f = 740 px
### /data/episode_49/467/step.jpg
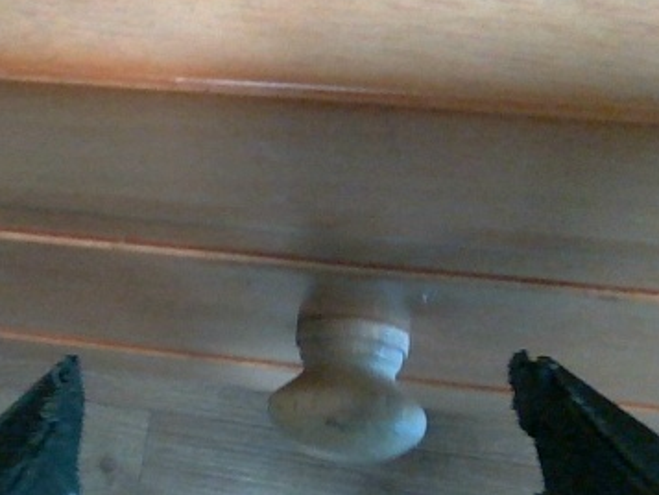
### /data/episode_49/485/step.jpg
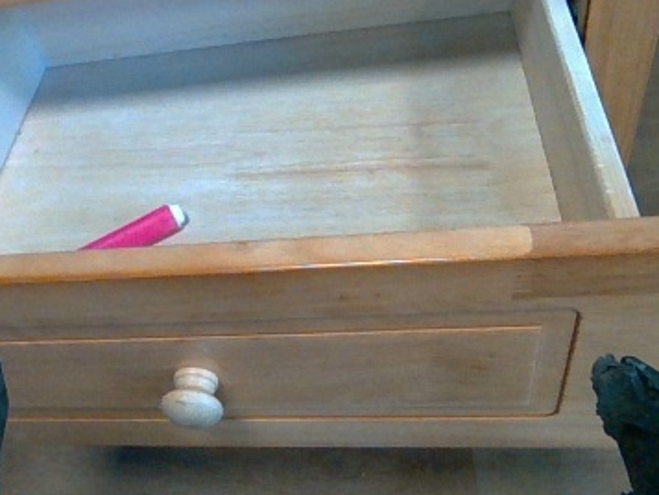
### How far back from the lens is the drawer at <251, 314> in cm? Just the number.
26.7

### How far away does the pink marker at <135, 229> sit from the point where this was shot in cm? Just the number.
39.4

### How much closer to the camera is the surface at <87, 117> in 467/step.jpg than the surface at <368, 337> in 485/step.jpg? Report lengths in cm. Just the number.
21.2

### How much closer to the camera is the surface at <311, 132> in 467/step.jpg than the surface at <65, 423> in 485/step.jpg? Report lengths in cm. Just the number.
28.5

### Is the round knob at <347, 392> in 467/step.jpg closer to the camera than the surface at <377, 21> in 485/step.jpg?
yes

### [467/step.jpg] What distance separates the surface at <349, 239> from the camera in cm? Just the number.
8.5

